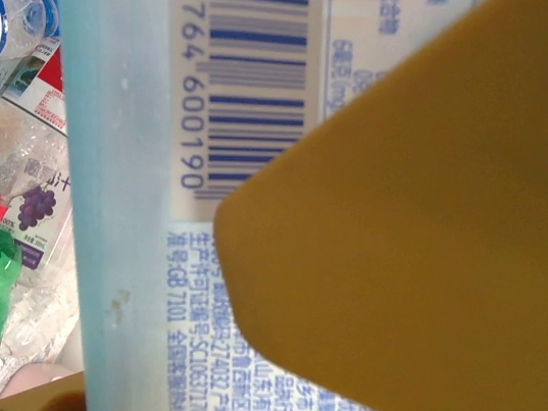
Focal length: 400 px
Looking at the blue-labelled bottle at x=153, y=311 and point x=46, y=375, what sits nearer the lens is the blue-labelled bottle at x=153, y=311.
Between point x=149, y=64 and point x=10, y=230, the greater distance from the camera belongs to point x=10, y=230.
The depth of point x=107, y=317 is 5.8 centimeters.
The depth at point x=226, y=157 is 5.3 centimeters.
A string stretched from the blue-labelled bottle at x=153, y=311 to point x=46, y=375 would measure 55.8 centimeters.
Measured from the camera, point x=212, y=37 is 5.1 centimeters away.
The depth at point x=17, y=247 is 33.7 centimeters.
